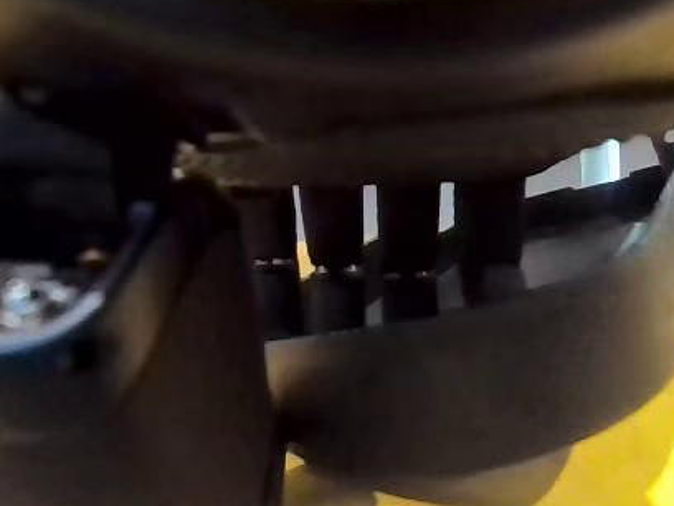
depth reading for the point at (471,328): 8.5 cm.
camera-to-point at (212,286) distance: 6.1 cm.
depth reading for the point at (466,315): 8.5 cm.
